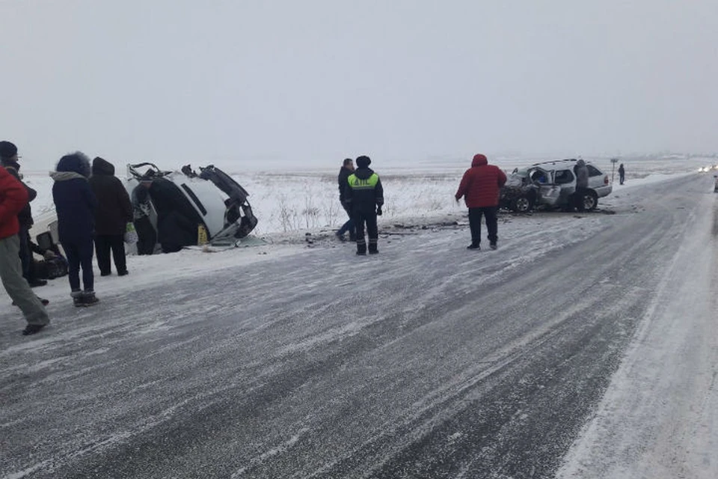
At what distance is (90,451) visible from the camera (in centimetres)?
304

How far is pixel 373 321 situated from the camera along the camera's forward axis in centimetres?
545

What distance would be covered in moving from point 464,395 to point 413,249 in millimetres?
6491

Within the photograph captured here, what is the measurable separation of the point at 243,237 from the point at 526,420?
885 cm

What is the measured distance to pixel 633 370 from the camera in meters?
4.05

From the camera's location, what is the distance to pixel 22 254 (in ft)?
23.1

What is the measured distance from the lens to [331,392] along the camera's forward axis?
377 centimetres

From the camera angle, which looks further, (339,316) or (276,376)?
(339,316)

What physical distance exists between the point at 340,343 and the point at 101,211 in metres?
4.77

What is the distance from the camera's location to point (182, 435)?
3.22 metres

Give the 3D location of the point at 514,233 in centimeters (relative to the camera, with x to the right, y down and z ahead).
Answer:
(362, -13, 1198)

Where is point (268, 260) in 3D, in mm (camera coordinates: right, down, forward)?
(-1620, 370, 9273)

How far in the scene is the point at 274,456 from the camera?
2951 millimetres

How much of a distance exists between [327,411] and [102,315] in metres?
3.62

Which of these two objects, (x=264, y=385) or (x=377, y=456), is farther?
(x=264, y=385)

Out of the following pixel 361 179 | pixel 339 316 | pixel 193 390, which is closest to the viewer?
pixel 193 390

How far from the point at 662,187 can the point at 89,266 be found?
31.8 metres

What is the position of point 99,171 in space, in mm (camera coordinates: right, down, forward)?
(-3848, -1002, 7641)

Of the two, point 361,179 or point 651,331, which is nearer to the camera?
point 651,331

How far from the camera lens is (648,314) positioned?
548 centimetres

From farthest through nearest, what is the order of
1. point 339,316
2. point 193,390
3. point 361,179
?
point 361,179 > point 339,316 > point 193,390

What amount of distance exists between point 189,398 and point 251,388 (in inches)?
17.5

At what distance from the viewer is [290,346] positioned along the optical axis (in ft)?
15.5
